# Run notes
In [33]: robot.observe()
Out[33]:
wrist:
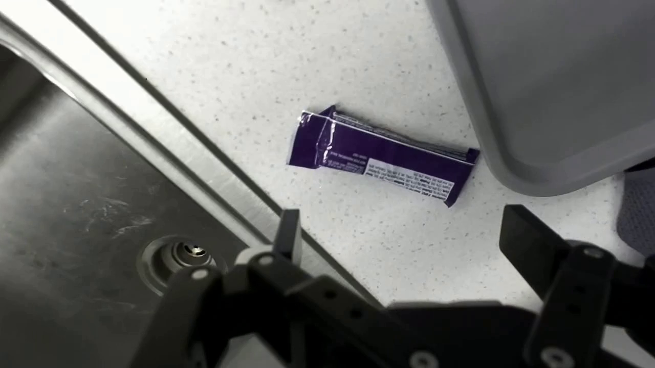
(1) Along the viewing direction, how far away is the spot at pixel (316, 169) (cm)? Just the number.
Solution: 29.4
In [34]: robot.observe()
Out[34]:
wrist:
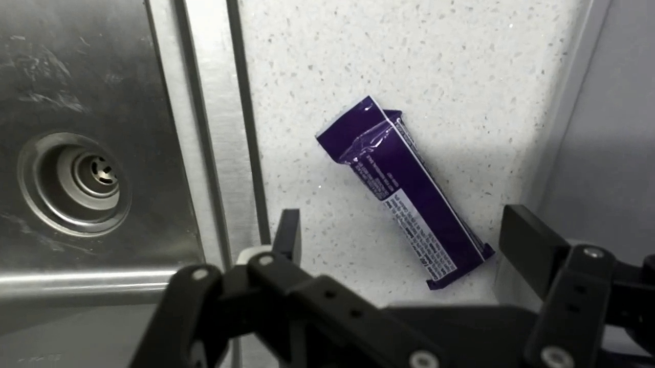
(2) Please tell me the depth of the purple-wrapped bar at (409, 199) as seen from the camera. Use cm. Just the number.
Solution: 22.4
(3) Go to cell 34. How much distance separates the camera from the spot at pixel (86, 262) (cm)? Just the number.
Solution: 41.7
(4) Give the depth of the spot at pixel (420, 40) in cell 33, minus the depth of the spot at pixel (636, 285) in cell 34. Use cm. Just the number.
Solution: 14.9
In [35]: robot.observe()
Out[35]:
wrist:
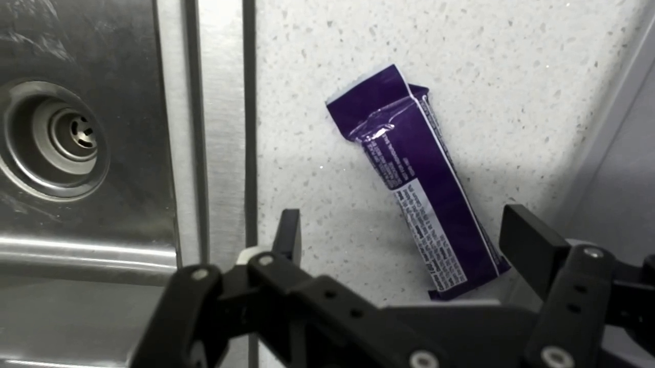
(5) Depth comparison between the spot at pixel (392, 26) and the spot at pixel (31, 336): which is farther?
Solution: spot at pixel (31, 336)
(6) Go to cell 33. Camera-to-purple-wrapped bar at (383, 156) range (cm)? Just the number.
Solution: 26.8
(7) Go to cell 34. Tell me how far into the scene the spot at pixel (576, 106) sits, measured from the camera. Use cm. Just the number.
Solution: 22.1
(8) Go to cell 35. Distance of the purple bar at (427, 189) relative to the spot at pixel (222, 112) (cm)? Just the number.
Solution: 11.5
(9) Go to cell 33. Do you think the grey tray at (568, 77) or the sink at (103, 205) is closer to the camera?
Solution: grey tray
